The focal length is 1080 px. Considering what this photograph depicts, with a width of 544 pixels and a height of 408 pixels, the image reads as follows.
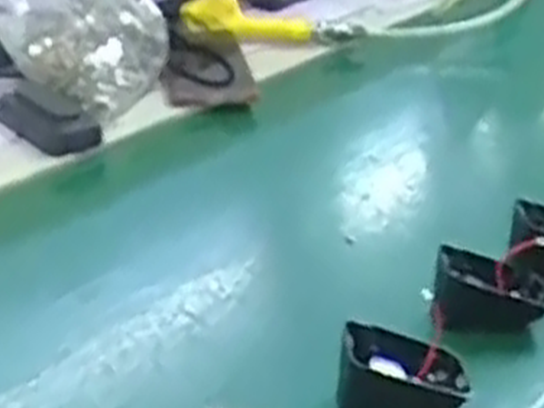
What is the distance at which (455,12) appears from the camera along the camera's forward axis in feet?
4.071

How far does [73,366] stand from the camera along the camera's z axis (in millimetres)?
589

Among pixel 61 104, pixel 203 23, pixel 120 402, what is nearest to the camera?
pixel 120 402

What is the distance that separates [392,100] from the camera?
1161 millimetres

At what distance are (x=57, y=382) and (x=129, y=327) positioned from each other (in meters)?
0.067

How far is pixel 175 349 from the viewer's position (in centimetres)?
62.1

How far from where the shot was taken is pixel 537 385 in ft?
1.966

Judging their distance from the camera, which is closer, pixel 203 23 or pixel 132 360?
pixel 132 360

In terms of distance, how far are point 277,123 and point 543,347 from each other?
2.103ft

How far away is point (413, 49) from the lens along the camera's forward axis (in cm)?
109.8

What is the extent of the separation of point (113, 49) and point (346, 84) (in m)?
0.334

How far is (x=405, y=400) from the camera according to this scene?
555 mm

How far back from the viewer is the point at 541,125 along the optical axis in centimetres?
128.9

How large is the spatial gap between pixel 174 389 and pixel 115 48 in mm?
393

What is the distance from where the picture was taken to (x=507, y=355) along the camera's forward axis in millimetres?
630

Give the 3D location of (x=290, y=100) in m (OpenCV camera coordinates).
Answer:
(0.020, -0.115, 1.199)

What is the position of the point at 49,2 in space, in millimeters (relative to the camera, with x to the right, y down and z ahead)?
(-195, -177, 944)

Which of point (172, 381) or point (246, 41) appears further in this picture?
point (246, 41)

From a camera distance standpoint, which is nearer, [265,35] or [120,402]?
[120,402]

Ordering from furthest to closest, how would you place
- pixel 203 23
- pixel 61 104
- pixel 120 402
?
pixel 203 23
pixel 61 104
pixel 120 402

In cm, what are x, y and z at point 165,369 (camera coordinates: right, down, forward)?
(-6.0, 9.3, 60.3)

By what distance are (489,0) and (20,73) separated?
1.795ft

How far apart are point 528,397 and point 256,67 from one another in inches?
25.90
